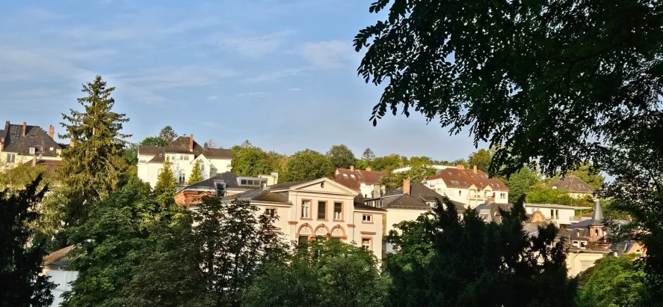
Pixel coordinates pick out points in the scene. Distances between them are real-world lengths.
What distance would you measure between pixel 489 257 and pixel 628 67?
4.28 meters

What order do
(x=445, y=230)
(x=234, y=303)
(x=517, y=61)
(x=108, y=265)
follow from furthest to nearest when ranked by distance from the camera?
(x=108, y=265) > (x=234, y=303) > (x=445, y=230) > (x=517, y=61)

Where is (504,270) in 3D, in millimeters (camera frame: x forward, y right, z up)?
(12103, 2930, -1985)

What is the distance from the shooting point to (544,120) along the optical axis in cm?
1291

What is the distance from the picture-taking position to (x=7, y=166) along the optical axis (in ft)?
230

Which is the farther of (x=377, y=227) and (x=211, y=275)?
(x=377, y=227)

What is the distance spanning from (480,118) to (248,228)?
15.2 metres

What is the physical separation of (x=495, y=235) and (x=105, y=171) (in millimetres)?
48510

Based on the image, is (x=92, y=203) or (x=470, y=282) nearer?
(x=470, y=282)

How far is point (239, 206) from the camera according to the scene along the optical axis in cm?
2698

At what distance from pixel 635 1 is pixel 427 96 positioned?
11.8ft

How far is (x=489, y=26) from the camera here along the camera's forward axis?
448 inches

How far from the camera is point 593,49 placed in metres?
11.6

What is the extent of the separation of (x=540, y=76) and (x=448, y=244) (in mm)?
3497

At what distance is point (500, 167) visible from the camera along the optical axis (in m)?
14.4

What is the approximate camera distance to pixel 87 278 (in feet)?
105

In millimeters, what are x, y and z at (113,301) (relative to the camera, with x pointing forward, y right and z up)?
(28995, -8846, -6004)

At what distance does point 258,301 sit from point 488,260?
7.75m

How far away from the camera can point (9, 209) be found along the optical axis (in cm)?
1943

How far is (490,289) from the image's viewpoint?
11470mm

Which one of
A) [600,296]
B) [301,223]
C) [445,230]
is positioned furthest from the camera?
[301,223]

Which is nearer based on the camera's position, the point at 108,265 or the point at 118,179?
the point at 108,265

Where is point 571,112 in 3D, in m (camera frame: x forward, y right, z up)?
(13.31, 4.48, 0.76)
